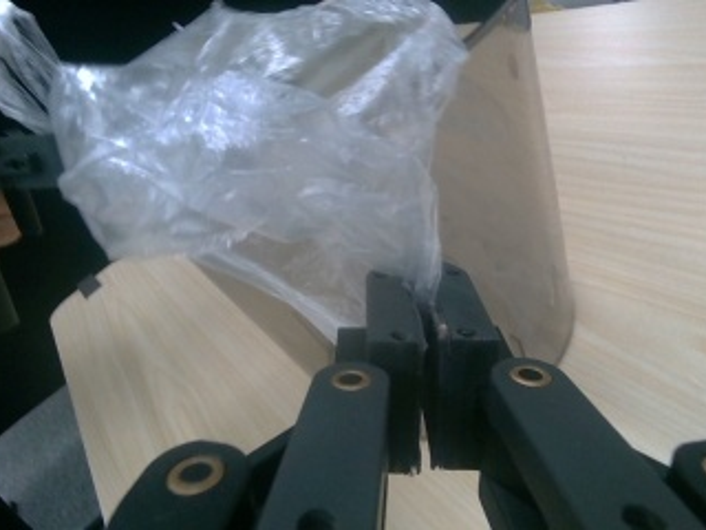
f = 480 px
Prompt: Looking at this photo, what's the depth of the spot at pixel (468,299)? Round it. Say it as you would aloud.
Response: nine centimetres

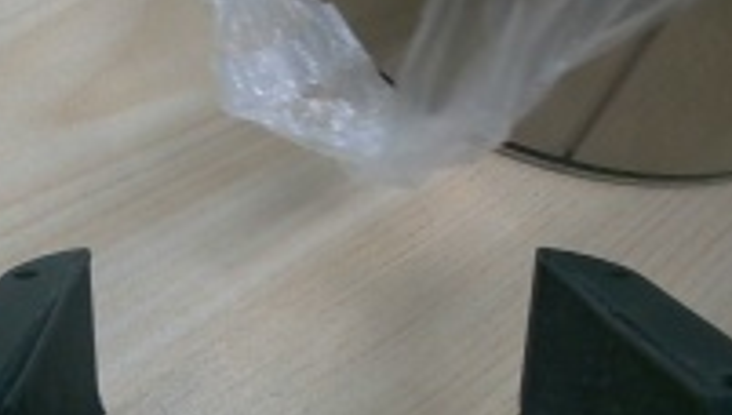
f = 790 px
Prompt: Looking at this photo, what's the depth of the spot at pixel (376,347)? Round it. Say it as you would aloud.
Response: fourteen centimetres

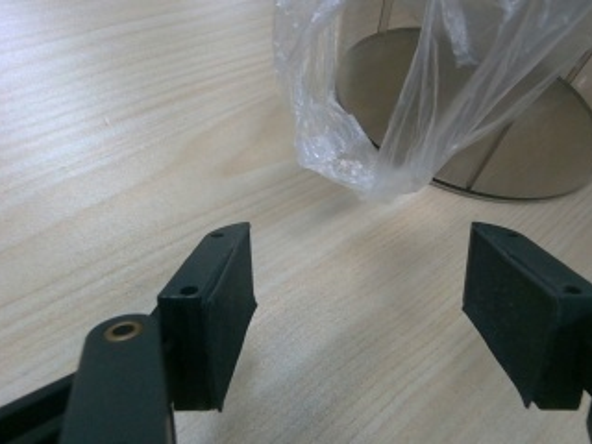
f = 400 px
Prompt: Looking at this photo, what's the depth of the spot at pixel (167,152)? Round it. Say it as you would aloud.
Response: seventeen centimetres

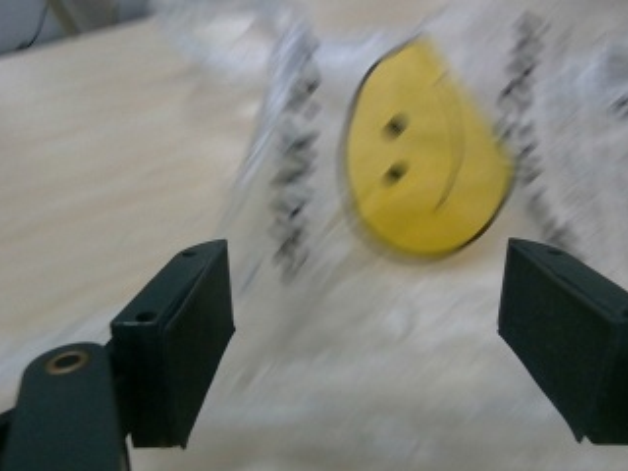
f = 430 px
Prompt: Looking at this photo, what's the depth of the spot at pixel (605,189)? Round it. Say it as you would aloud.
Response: eighteen centimetres

